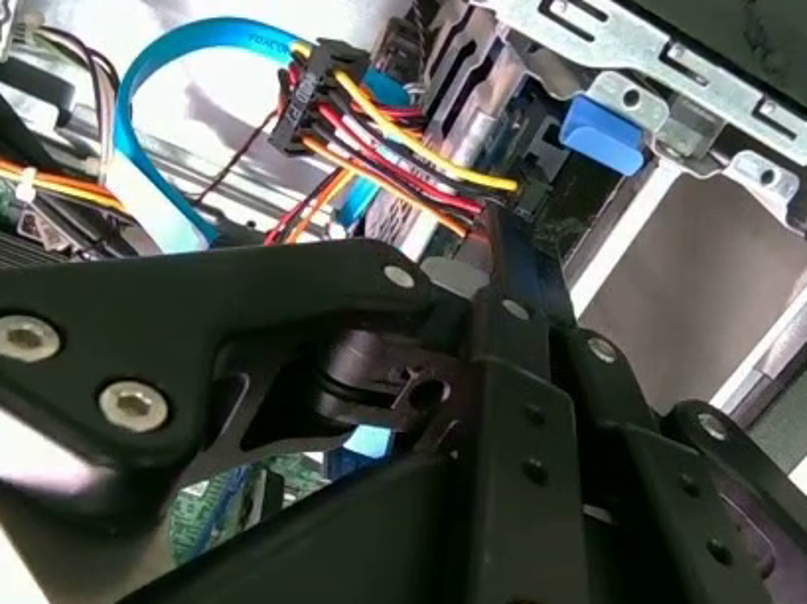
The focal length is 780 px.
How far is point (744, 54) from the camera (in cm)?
13.6
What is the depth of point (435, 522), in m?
0.080
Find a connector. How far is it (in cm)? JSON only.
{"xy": [332, 58], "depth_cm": 15.1}
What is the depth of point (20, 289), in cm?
7.5
